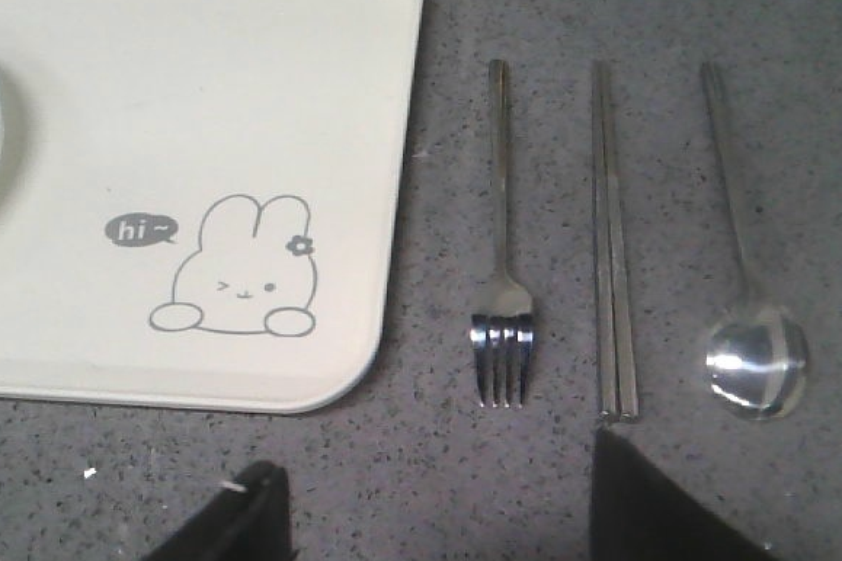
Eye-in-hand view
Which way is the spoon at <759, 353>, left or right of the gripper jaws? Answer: Right
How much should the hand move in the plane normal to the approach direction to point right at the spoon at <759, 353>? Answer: Right: 12.2 cm, down: 4.1 cm
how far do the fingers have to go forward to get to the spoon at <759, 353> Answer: Roughly 15.5 cm
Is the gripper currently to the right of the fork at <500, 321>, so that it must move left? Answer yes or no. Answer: No
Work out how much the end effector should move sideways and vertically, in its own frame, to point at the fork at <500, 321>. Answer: Right: 2.4 cm, down: 3.3 cm
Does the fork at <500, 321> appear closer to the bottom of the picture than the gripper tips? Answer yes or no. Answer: No
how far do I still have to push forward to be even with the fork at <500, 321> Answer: Roughly 16.7 cm
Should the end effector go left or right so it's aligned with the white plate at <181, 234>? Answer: Left
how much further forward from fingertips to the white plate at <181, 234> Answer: Roughly 20.8 cm
